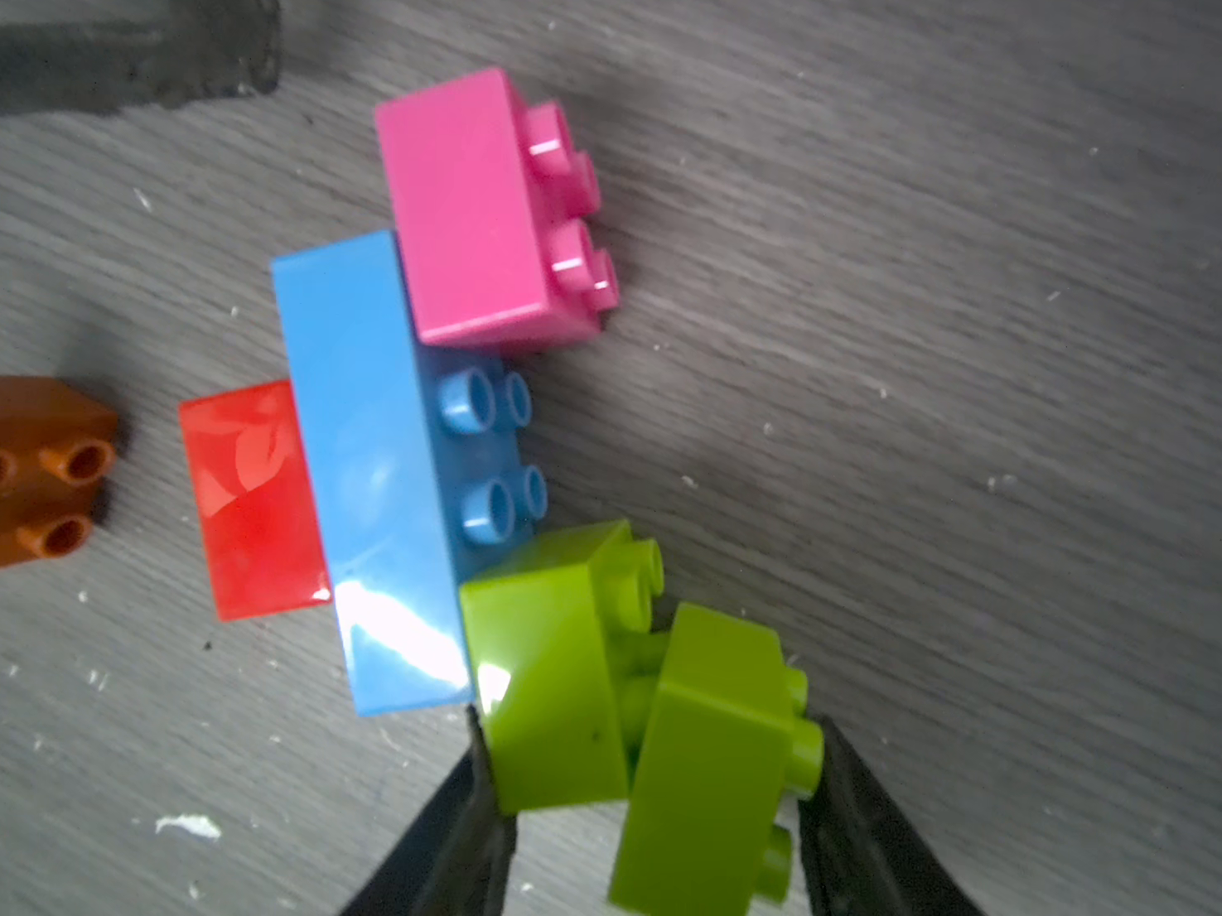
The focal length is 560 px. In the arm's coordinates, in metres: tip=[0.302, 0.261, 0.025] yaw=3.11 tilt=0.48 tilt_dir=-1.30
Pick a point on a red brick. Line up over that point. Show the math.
Red brick: pixel (254, 498)
Spot straight below the gripper: (683, 739)
Offset right in the image ≈ -0.076 m
Offset up in the image ≈ 0.037 m
Image right, in the arm's axes = (cos(yaw), sin(yaw)) = (cos(3.11), sin(3.11)) = (-1.000, 0.032)
Image up, in the arm's axes = (-sin(yaw), cos(yaw)) = (-0.032, -1.000)
Move = offset right · image right + offset up · image up = -0.076 · (-1.000, 0.032) + 0.037 · (-0.032, -1.000) = (0.075, -0.039) m
Goal = tip + move = (0.302, 0.261) + (0.075, -0.039) = (0.377, 0.222) m
Length of the move = √(0.075² + (-0.039)²) = 0.085 m
Lined up to begin with (within 0.02 m)? 0.085 ≥ 0.02, so no
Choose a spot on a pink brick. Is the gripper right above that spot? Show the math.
Pink brick: pixel (470, 205)
Spot straight below the gripper: (683, 739)
Offset right in the image ≈ -0.026 m
Offset up in the image ≈ 0.078 m
Image right, in the arm's axes = (cos(yaw), sin(yaw)) = (cos(3.11), sin(3.11)) = (-1.000, 0.032)
Image up, in the arm's axes = (-sin(yaw), cos(yaw)) = (-0.032, -1.000)
Move = offset right · image right + offset up · image up = -0.026 · (-1.000, 0.032) + 0.078 · (-0.032, -1.000) = (0.024, -0.079) m
Goal = tip + move = (0.302, 0.261) + (0.024, -0.079) = (0.326, 0.182) m
Length of the move = √(0.024² + (-0.079)²) = 0.083 m
Lined up (within 0.02 m)? 0.083 ≥ 0.02, so no
